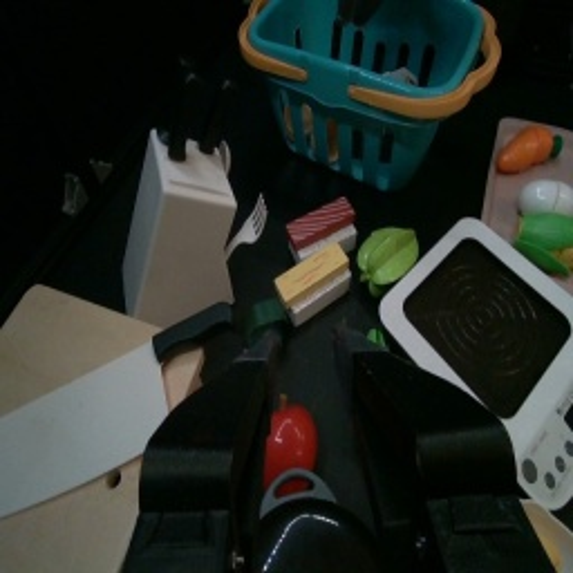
(1) Is it point (198, 144) or point (45, 437) that's closer to the camera?
Solution: Point (45, 437).
(2) Checking: how far is point (41, 477) from my camera right now? No need to be exact.
Solution: 21 centimetres.
(3) Tell me the distance from the camera to point (285, 368). No need to be exact.
Solution: 37 centimetres.
(4) Can you measure point (117, 148) to point (285, 368)? No need to be exact.
Solution: 36 centimetres.
(5) Distance, point (198, 144) to point (41, 477)? No need to be exact.
Solution: 22 centimetres.
(6) What depth would a depth sensor at the camera report for point (117, 148)? No need to be exact.
Solution: 51 centimetres.
